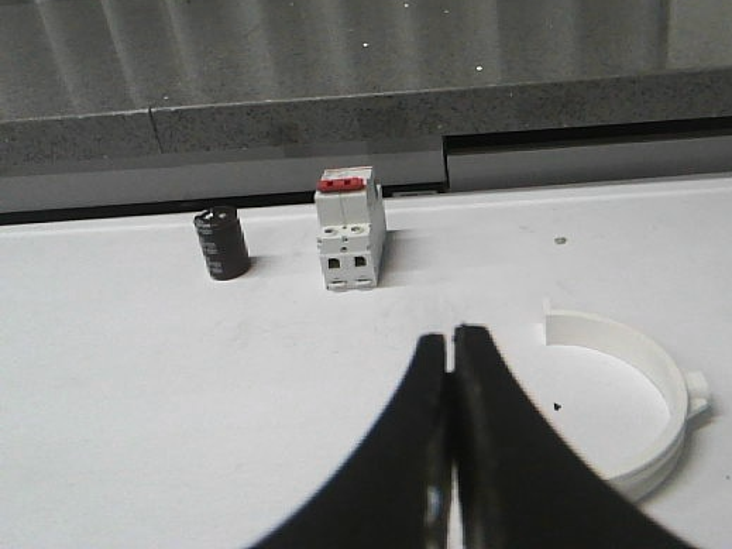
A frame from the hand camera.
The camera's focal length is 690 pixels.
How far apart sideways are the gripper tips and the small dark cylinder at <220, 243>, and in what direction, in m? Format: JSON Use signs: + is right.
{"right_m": -0.16}

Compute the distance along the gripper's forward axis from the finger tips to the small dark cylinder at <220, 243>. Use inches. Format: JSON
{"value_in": 14}

